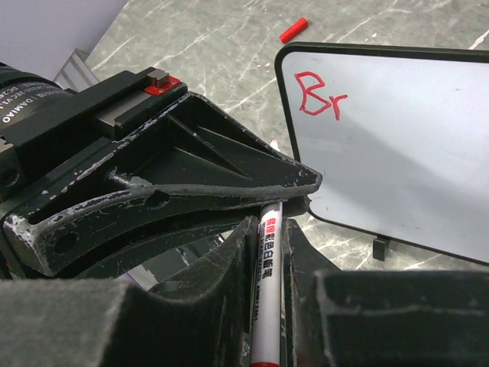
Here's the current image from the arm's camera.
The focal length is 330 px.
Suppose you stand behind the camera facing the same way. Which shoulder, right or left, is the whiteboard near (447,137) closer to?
Right.
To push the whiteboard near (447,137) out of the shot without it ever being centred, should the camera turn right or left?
Left.
